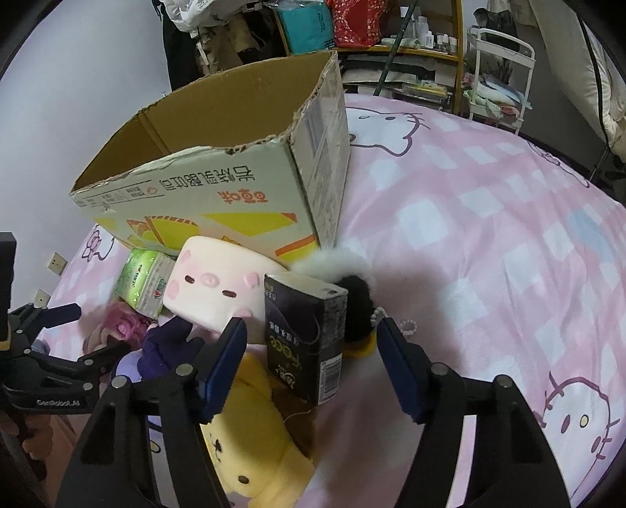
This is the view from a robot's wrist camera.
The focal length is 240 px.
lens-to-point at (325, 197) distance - 0.139 metres
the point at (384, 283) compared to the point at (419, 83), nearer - the point at (384, 283)
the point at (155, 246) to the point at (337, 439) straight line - 0.221 metres
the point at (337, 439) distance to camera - 0.116 metres
